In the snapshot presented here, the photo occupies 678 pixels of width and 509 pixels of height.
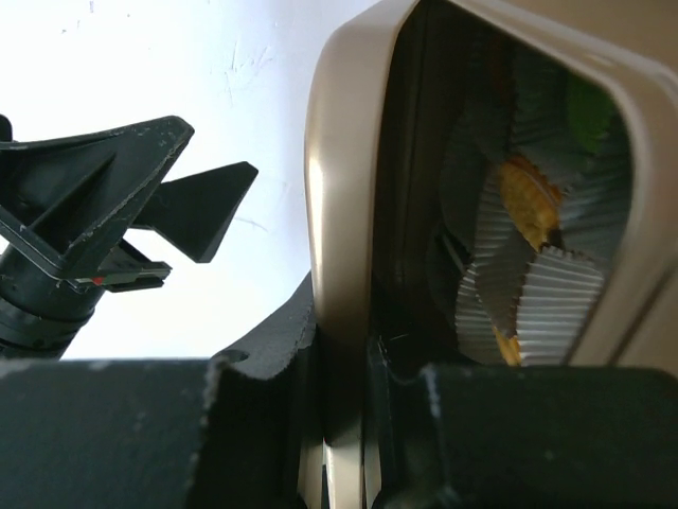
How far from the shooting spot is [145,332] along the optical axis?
0.66 metres

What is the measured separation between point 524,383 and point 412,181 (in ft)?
0.79

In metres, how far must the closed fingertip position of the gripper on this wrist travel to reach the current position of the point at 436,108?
0.15

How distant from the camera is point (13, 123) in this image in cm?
47.3

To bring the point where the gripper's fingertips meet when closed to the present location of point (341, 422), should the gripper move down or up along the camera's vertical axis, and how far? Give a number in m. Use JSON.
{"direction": "down", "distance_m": 0.029}

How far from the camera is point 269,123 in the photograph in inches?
18.84

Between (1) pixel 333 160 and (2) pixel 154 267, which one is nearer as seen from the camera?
(1) pixel 333 160

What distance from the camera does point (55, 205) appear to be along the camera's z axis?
0.676ft

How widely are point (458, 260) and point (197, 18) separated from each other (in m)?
0.36

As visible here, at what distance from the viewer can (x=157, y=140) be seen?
206 mm

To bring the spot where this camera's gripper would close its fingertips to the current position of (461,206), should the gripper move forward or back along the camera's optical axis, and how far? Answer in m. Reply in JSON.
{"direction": "forward", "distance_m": 0.117}

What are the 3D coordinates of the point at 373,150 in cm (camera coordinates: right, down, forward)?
(0.6, -2.3, 8.8)

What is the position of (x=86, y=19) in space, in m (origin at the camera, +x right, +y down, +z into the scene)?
(-0.262, -0.241, 0.417)

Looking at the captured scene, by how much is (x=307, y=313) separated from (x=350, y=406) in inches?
1.10

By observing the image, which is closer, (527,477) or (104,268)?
(527,477)

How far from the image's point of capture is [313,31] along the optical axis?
1.395ft

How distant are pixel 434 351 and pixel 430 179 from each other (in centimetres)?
19.6

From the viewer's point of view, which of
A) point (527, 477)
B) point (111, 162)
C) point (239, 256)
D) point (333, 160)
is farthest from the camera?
point (239, 256)

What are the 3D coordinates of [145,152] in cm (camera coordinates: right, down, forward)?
(-10.0, -5.3, 20.7)

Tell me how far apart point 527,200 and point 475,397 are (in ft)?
0.57

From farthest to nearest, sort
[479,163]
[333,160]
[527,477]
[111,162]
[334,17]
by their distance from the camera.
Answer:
[334,17], [479,163], [111,162], [333,160], [527,477]

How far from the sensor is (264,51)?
1.430ft

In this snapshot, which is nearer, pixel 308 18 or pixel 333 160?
pixel 333 160

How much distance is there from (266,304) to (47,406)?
1.992 ft

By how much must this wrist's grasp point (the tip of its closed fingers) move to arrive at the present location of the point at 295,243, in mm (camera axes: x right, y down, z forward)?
(-66, -35, 421)

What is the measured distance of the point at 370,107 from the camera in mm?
89

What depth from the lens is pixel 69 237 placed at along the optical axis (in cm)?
20.7
